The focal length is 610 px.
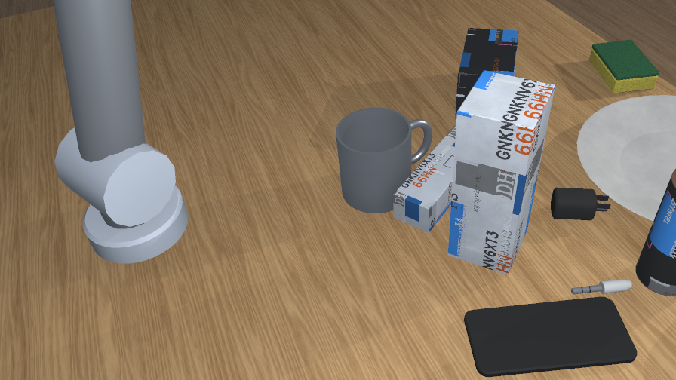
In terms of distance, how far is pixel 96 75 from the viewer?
0.57 metres

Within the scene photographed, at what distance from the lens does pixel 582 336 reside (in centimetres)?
56.4

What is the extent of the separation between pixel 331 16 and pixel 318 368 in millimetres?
684

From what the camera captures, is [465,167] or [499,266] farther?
[499,266]

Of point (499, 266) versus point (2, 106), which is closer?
point (499, 266)

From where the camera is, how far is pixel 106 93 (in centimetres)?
58.1

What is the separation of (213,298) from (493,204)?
0.30 metres

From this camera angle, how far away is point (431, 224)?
681 mm

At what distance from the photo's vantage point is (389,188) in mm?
688

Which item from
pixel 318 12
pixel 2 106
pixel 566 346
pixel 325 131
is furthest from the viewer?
pixel 318 12

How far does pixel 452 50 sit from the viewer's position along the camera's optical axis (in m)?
0.96

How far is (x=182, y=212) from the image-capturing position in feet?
2.31

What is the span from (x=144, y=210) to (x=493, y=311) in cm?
37.6

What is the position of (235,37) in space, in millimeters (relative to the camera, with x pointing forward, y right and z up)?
(1044, -175, 261)

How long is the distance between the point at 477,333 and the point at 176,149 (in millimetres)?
474

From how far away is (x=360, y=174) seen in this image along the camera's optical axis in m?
0.68

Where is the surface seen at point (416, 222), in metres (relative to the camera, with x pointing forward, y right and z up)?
(0.684, 0.087, -0.036)
